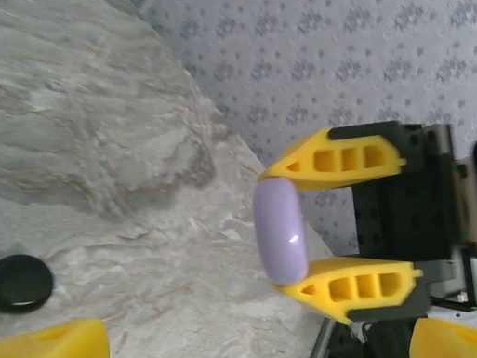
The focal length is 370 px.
<question>How broad is the lavender case, in meters?</question>
<answer>0.021 m</answer>
<question>the depth at the lavender case?
(A) 0.353 m
(B) 0.147 m
(C) 0.228 m</question>
<answer>(B)</answer>
<question>I need the length of the lavender case.
(A) 0.078 m
(B) 0.046 m</question>
<answer>(B)</answer>
